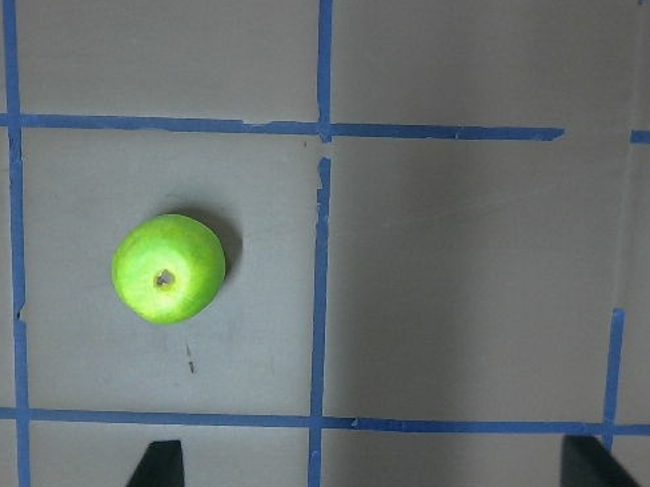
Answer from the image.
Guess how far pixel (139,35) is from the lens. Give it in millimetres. 464 millimetres
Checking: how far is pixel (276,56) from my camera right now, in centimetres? 46.7 centimetres
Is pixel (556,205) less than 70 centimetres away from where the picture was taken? yes
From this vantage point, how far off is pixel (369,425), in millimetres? 512 millimetres
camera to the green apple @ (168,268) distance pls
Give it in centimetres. 42.3 centimetres
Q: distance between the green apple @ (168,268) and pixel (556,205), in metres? 0.298 metres
